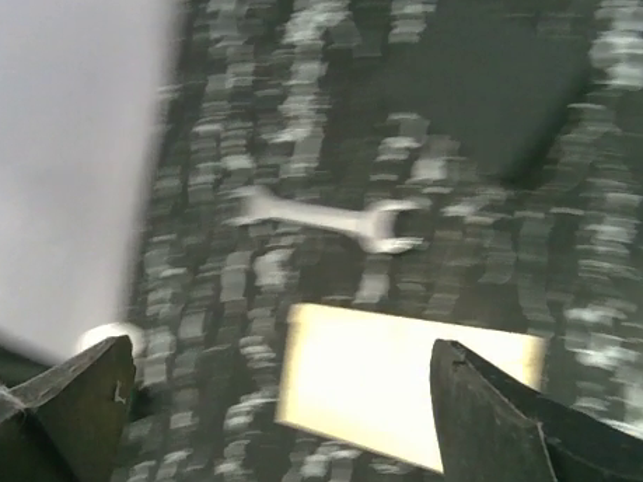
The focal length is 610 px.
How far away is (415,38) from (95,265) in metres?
0.489

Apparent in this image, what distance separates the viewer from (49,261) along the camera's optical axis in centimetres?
73.7

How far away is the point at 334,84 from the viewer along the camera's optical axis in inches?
23.91

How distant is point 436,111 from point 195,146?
34.3cm

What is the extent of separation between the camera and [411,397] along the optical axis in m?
0.472

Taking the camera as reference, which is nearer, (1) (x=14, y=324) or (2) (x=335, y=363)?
(2) (x=335, y=363)

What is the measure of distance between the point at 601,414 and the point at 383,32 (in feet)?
1.254

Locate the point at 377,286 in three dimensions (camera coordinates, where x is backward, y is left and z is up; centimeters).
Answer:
(-51.8, -4.7, -3.9)

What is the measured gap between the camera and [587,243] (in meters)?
0.416

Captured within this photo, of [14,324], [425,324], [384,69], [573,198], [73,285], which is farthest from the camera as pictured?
[73,285]

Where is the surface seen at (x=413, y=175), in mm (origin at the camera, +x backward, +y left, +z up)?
(-520, -78, 54)

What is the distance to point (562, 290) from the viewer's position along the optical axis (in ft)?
1.376

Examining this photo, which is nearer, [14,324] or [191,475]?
[191,475]

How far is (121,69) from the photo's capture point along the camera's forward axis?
80.6 cm

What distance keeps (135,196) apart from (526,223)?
0.530 metres

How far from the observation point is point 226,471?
1.923 ft

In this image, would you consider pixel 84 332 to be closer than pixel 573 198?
No

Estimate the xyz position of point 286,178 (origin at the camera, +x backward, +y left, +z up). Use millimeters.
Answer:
(-621, 36, 62)

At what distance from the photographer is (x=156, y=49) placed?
33.23 inches

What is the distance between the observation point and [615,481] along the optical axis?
0.059 metres

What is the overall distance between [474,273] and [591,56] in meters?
0.175

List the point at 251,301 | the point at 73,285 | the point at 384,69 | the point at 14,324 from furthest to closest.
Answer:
the point at 73,285 > the point at 14,324 > the point at 251,301 > the point at 384,69

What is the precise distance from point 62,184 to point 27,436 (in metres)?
0.721
